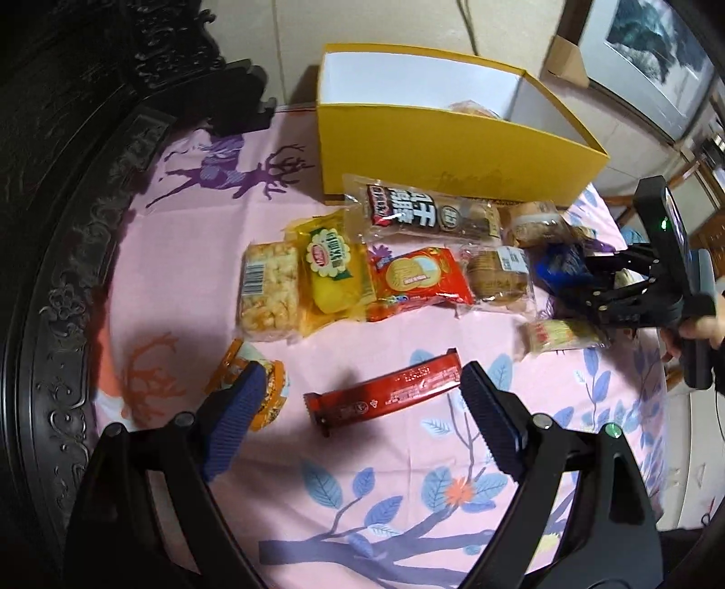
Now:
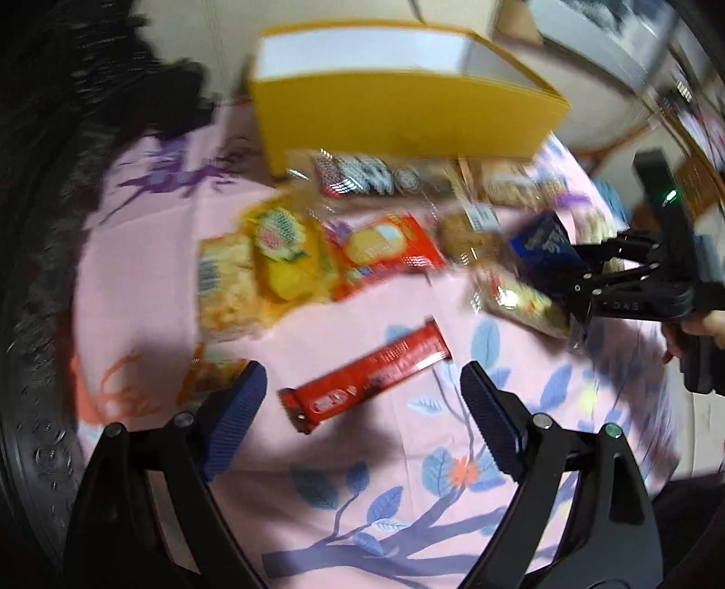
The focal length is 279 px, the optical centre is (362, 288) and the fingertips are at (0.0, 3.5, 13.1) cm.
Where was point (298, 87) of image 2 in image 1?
[358, 113]
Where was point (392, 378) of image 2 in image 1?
[411, 398]
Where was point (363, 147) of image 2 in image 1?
[413, 181]
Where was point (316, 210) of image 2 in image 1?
[363, 234]
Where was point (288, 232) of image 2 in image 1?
[335, 251]
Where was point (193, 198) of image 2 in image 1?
[244, 200]
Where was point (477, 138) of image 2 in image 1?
[518, 182]
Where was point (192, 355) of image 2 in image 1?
[227, 349]
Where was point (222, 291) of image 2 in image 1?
[265, 295]
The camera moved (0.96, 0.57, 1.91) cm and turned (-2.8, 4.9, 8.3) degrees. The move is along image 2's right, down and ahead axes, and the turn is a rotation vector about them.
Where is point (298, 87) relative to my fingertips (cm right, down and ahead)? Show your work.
Same point in image 1: (358, 113)
Lens distortion: too large to triangulate
Depth ~ 16.0 cm
Right of the camera ~ -4.6 cm
Down from the camera ~ -14.6 cm
Offset = (right, down, depth) - fingertips = (-4.6, -14.6, 16.0) - (0.0, 3.5, 13.1) = (-4.6, -18.1, 2.9) cm
Is that point where the fingertips would close? no
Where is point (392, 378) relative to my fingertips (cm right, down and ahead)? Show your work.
Same point in image 1: (411, 398)
Lens distortion: small
Without the rotation = (411, 398) rotated by (2.8, -4.9, -8.3) degrees = (400, 375)
Disparity in x = 400 - 392 = 8 px, too small to triangulate
Depth ~ 18.3 cm
Right of the camera ~ 2.1 cm
Down from the camera ~ 6.1 cm
Offset = (right, down, depth) - fingertips = (2.1, 6.1, 18.3) - (0.0, 3.5, 13.1) = (2.1, 2.6, 5.2) cm
Is that point where the fingertips would close? no
